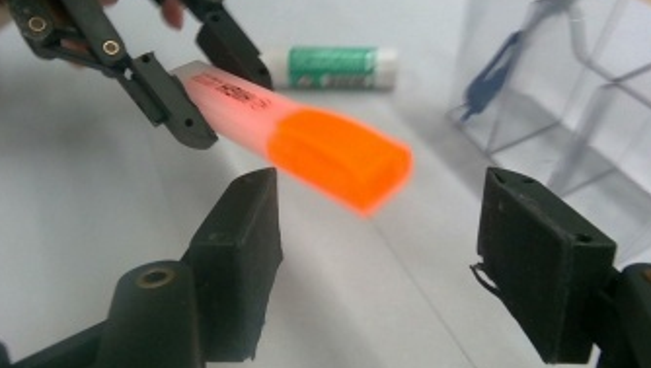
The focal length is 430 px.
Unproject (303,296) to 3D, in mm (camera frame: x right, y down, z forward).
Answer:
(-10, 52, 198)

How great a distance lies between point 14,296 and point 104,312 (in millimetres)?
48

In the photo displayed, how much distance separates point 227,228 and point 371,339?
0.424ft

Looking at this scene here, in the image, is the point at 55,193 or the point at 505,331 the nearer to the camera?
the point at 505,331

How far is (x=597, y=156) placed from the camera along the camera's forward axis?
0.167m

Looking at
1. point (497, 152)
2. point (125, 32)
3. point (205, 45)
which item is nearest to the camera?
point (205, 45)

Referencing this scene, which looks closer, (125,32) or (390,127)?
(390,127)

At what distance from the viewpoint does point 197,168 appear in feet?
0.829

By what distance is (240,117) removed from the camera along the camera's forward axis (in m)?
0.145

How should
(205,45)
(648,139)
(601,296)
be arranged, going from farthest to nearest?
(205,45) > (648,139) > (601,296)

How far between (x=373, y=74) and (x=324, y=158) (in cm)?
16.1

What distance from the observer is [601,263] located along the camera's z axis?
0.225 ft

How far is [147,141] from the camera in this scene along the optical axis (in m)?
0.270

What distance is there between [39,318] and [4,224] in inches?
2.69

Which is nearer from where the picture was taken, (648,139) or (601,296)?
(601,296)

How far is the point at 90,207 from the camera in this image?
0.789ft

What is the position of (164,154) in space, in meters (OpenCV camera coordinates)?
(-0.097, -0.018, 0.261)

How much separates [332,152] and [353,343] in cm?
9.8

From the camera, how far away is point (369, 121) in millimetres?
266

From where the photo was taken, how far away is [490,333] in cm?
18.0

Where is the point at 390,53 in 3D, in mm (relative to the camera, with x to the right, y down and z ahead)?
(42, -84, 269)

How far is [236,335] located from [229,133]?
0.092 meters

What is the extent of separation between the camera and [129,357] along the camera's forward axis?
0.171 ft
